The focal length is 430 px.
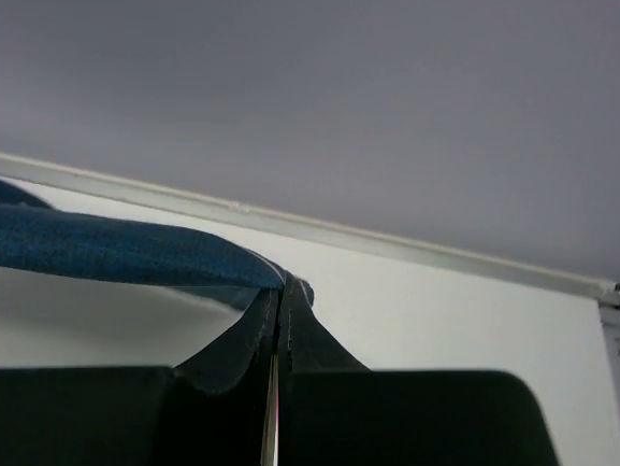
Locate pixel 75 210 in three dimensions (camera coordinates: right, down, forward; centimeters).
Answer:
(-28.6, -2.8, 50.8)

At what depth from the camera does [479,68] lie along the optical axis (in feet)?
1.105

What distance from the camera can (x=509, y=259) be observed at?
577mm

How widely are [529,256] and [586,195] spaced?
0.139 metres

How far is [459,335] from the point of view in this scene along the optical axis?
0.511 meters

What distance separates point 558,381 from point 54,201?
0.642m

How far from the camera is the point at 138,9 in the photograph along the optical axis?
330mm

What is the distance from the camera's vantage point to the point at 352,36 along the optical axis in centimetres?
32.7

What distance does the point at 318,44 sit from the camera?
0.337 meters

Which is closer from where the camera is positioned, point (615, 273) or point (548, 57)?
point (548, 57)

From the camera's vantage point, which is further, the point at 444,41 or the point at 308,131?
the point at 308,131

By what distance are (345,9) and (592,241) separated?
41.7 cm

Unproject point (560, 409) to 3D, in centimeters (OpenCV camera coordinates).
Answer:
(28.6, 20.1, 48.7)

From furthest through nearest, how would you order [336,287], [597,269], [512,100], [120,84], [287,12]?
1. [597,269]
2. [336,287]
3. [120,84]
4. [512,100]
5. [287,12]

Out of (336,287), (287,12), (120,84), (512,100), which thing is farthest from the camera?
(336,287)

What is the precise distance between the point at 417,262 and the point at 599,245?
21.9 cm

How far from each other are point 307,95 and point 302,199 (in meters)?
0.168

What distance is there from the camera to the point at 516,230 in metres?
0.523

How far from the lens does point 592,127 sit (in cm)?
37.1

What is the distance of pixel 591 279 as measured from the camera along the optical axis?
22.96 inches

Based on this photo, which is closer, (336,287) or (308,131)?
(308,131)

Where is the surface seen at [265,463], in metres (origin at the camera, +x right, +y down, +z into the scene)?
(-0.008, 0.040, 0.073)

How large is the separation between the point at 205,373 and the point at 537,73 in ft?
1.174
